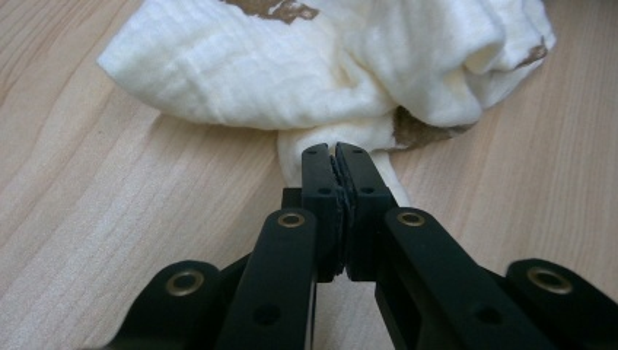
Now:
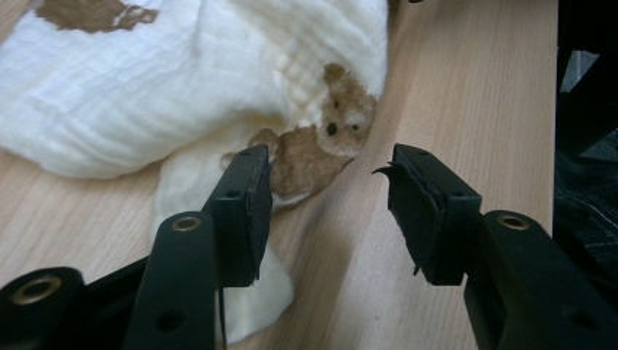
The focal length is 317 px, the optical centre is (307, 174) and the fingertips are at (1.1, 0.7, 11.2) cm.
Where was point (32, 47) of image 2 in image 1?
[193, 4]
